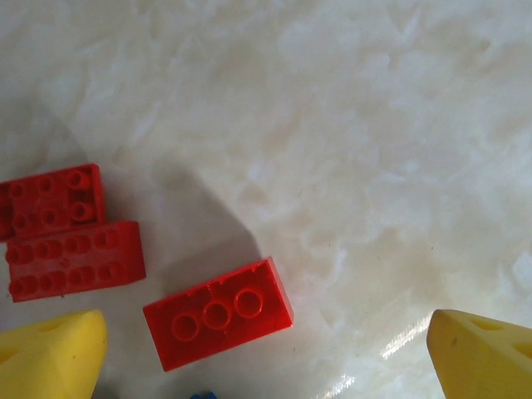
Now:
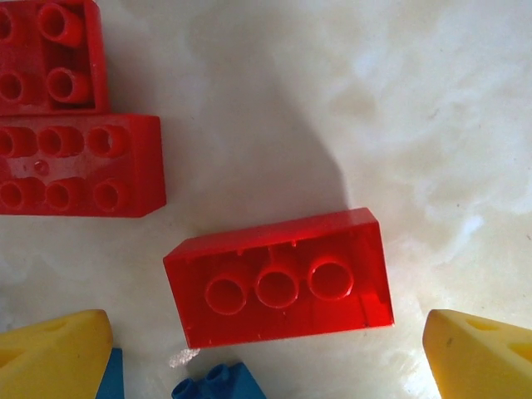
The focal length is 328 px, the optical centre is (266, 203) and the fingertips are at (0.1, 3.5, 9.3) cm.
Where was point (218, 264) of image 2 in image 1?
[178, 306]
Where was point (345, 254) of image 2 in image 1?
[255, 284]
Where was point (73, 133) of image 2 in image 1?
[85, 238]
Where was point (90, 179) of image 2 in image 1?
[95, 265]
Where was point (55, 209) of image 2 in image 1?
[73, 288]
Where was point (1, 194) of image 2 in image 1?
[39, 283]
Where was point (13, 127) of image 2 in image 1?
[49, 240]
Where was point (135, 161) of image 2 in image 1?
[122, 249]
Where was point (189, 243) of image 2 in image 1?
[161, 298]
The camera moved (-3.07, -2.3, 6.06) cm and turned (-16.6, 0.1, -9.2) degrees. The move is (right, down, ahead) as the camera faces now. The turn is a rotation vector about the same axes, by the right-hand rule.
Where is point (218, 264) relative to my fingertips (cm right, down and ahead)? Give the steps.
Match in image 1: (178, 306)
Lens distortion: small
Corrected for the turn = (178, 306) rotated by (16.6, -0.1, 9.2) degrees = (174, 194)
Shift in y = 194 - 264 = -70 px
Pixels from centre = 194 - 203 = -9 px
Depth = (focal length * move down - pixels from centre * move ahead) / shift = (328 * (-2.3) - (-9) * 6.06) / (-70) = (-754.4 - (-54.54)) / (-70) = -699.86 / (-70) = 10.0 cm
Right of the camera = (x - centre x) * depth / focal length = (218 - 266) * 10.0 / 328 = -1.5 cm
Down from the camera = (y - centre y) * depth / focal length = (264 - 203) * 10.0 / 328 = 1.9 cm
Offset = (right, down, depth) - fingertips = (-1.5, 1.9, 10.0) - (0.1, 3.5, 9.3) = (-1.6, -1.6, 0.7) cm
Between the fingers? maybe
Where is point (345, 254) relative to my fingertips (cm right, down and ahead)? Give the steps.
Match in image 1: (255, 284)
Lens distortion: small
Corrected for the turn = (255, 284) rotated by (16.6, -0.1, 9.2) degrees = (250, 185)
Shift in x = 250 - 345 = -95 px
Pixels from centre = 250 - 266 = -16 px
Depth = (focal length * move right - pixels from centre * move ahead) / shift = (328 * (-3.07) - (-16) * 6.06) / (-95) = (-1006.96 - (-96.96)) / (-95) = -910 / (-95) = 9.6 cm
Right of the camera = (x - centre x) * depth / focal length = (345 - 266) * 9.6 / 328 = 2.3 cm
Down from the camera = (y - centre y) * depth / focal length = (254 - 203) * 9.6 / 328 = 1.5 cm
Offset = (right, down, depth) - fingertips = (2.3, 1.5, 9.6) - (0.1, 3.5, 9.3) = (2.2, -2.0, 0.3) cm
Between the fingers? maybe
